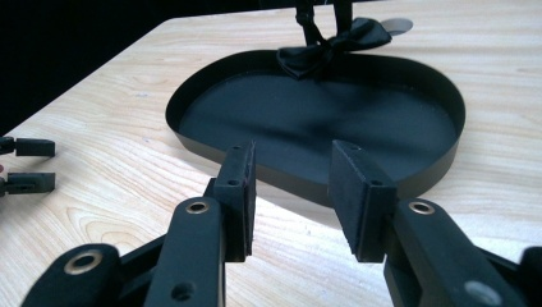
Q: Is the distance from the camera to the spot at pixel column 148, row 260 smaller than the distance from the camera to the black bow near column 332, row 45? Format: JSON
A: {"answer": true}
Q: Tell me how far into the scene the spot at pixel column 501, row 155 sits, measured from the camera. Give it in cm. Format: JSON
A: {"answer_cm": 19.5}
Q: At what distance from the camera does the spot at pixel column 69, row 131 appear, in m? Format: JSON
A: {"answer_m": 0.421}
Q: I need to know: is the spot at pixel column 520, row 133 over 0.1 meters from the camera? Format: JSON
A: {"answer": true}
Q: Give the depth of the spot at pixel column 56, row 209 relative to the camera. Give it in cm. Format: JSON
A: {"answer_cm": 29.8}
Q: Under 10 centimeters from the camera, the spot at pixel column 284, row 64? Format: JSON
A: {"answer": false}
